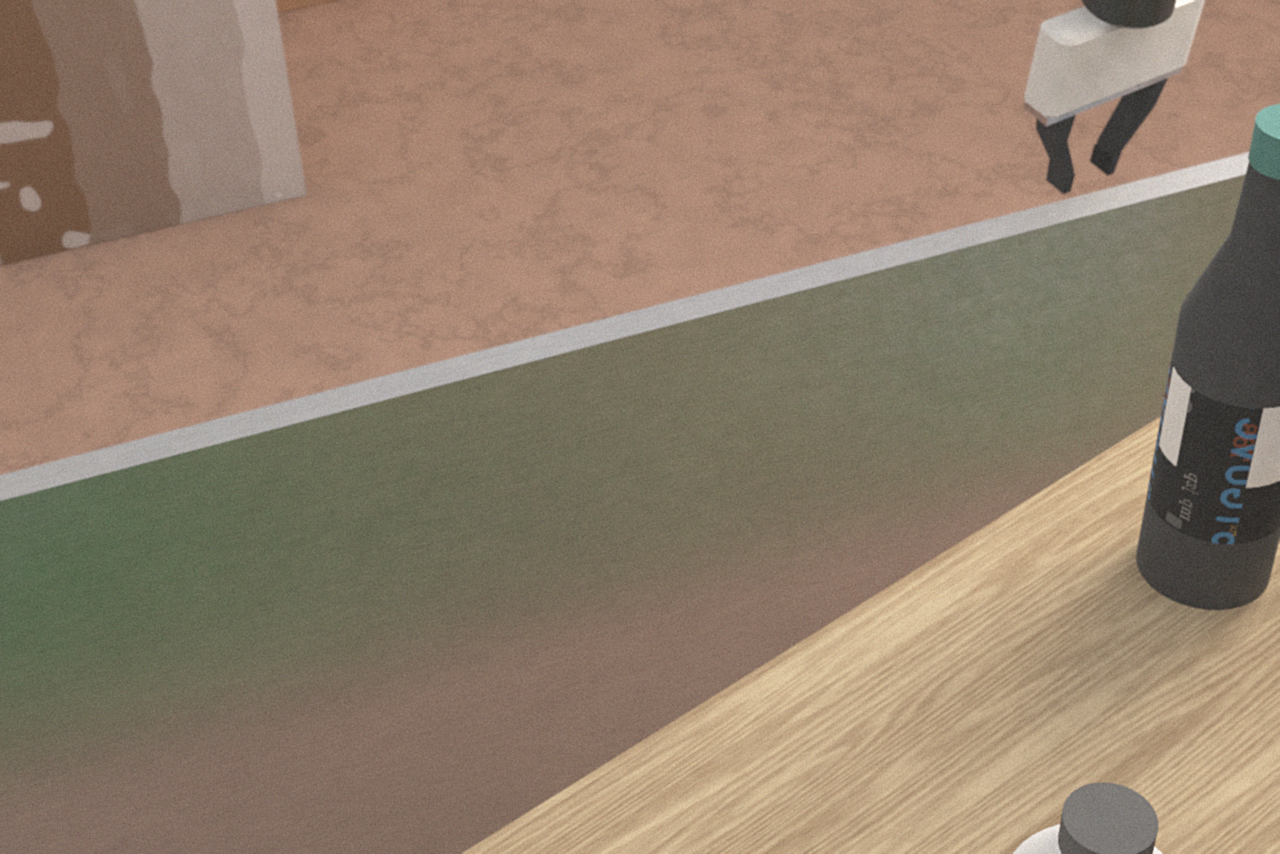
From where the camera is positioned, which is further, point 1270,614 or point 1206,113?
point 1206,113

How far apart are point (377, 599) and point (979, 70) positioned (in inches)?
95.29

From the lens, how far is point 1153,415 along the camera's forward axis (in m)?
1.238

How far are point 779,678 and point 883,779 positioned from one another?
70mm

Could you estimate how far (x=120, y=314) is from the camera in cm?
278.2

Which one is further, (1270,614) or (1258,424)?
(1270,614)

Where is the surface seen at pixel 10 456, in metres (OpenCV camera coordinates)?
(-0.829, 0.039, 2.535)

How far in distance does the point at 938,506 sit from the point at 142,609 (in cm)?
49.3

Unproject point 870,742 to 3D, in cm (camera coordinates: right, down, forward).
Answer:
(9.6, 13.2, 80.5)

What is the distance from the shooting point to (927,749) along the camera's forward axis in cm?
80.1

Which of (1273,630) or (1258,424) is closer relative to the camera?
(1258,424)

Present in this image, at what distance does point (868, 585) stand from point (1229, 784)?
1.501 feet

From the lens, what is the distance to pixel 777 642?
1226mm

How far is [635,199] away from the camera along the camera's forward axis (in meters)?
2.985

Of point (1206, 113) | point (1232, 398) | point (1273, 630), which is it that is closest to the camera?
point (1232, 398)

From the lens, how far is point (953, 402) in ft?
3.802

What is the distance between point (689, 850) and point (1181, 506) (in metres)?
0.263

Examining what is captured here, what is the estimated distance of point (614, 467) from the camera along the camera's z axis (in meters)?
1.084

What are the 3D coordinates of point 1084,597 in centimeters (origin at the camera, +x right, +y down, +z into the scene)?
(20.1, 7.7, 86.9)

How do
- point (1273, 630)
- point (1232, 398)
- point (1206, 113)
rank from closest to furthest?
point (1232, 398), point (1273, 630), point (1206, 113)

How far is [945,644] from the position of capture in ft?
2.784

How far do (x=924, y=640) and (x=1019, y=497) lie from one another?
404mm

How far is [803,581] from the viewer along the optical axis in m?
1.202
